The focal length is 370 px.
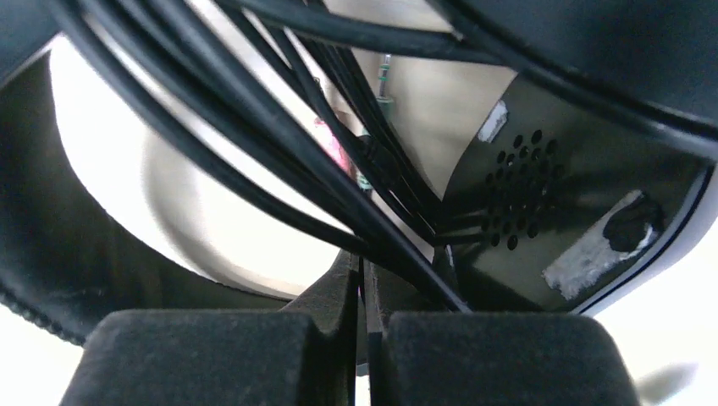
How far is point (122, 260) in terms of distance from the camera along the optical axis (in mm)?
149

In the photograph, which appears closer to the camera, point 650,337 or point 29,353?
point 29,353

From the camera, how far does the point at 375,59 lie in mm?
117

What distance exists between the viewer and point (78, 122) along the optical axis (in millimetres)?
120

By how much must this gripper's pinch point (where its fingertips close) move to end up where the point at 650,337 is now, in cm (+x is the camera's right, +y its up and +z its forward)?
(15.5, -5.4, 4.6)

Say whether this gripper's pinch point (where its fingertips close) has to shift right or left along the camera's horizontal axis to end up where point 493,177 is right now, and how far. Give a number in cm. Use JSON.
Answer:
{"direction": "right", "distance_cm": 4.4}

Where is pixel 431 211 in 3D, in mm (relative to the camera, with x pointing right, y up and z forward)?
(25, -1, 143)

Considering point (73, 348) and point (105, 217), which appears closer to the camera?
point (105, 217)

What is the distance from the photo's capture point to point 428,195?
5.50 inches

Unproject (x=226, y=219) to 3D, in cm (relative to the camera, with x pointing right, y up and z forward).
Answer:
(-5.4, -0.4, 14.2)

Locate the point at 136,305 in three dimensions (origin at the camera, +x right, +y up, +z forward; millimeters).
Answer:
(-96, -41, 153)

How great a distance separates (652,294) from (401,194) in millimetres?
144

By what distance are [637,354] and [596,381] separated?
0.744 ft

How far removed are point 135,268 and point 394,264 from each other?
0.369ft

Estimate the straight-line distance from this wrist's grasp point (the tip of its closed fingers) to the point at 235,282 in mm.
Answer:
58

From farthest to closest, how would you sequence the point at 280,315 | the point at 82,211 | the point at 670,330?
the point at 670,330
the point at 82,211
the point at 280,315

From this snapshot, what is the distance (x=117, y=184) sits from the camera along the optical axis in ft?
0.434

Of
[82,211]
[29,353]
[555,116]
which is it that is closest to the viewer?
[555,116]

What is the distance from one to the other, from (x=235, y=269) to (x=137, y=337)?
12.7cm

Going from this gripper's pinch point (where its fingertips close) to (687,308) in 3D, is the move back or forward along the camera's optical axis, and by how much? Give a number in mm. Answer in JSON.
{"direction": "forward", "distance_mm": 37}

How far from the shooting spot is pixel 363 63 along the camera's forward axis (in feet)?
0.389

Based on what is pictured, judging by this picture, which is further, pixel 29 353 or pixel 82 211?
pixel 29 353

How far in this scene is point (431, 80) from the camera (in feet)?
0.398

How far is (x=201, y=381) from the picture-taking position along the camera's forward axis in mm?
31

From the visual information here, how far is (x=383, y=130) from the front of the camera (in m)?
0.125

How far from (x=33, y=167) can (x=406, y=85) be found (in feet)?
0.427

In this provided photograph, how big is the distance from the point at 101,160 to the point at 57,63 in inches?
1.25
